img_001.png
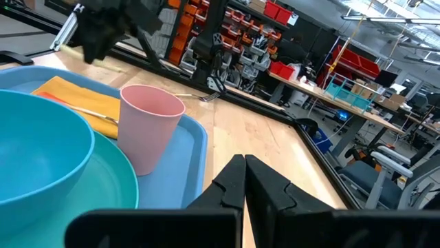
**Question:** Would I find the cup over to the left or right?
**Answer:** left

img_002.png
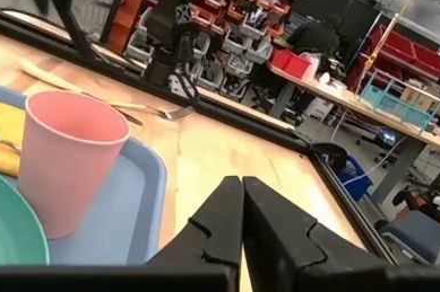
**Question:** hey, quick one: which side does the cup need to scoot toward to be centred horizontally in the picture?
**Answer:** right

